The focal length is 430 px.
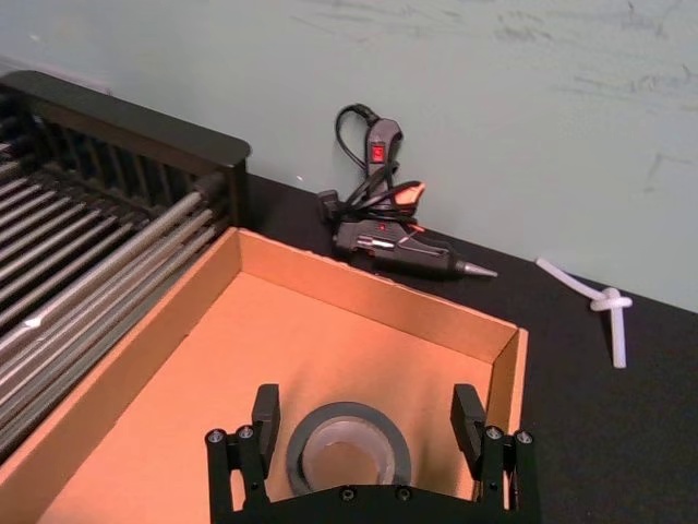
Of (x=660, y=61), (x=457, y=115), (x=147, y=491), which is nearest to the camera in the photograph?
(x=147, y=491)

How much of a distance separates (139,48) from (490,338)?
1.252 ft

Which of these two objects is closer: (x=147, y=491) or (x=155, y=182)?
(x=147, y=491)

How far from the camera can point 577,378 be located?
0.925 feet

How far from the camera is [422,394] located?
261 millimetres

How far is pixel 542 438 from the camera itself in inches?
9.81

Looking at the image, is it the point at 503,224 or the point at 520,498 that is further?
the point at 503,224

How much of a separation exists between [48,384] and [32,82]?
24.7cm

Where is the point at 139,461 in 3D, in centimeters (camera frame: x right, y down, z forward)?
(-10.9, 9.8, 21.7)

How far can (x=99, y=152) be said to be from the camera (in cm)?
32.0

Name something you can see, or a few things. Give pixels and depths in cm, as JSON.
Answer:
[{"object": "silver roll", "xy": [347, 442], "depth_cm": 23.2}]

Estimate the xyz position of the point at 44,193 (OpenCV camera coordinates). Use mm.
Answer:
(-250, -61, 346)

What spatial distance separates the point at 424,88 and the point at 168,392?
25.7 cm

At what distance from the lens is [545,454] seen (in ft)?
0.795

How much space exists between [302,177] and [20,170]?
0.762 ft

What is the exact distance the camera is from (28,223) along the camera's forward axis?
318 millimetres

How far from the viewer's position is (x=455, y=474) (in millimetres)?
229

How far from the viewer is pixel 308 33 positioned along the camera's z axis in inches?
12.11
